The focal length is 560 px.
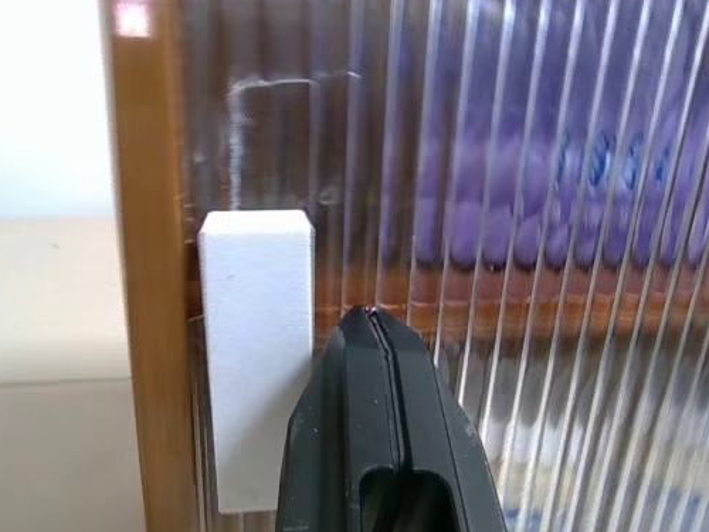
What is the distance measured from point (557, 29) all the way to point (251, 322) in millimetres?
74

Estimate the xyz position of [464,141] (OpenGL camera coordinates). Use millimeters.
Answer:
(20, 23, -105)

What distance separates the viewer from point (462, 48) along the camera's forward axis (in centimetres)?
10.0

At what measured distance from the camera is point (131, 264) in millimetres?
91

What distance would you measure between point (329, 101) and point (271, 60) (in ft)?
0.039

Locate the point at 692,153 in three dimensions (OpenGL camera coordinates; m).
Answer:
(0.068, 0.022, -0.115)

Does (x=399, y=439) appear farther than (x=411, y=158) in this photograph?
No

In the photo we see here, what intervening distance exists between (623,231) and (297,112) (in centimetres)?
7.1

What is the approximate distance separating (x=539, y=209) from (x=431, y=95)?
32mm

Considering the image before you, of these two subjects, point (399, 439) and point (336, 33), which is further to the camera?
point (336, 33)

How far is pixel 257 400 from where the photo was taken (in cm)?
9.4

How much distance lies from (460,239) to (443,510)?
58 mm

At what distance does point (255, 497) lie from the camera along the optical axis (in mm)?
99

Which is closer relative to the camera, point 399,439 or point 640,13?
point 399,439

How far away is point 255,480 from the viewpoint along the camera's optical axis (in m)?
0.098

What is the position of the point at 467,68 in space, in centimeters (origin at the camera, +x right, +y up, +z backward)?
(2.0, 3.5, -10.1)

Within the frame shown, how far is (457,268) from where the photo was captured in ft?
0.373

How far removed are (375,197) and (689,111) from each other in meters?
0.064

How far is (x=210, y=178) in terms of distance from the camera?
10.0 centimetres

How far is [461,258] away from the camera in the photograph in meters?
0.113

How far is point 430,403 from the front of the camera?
7.7 centimetres
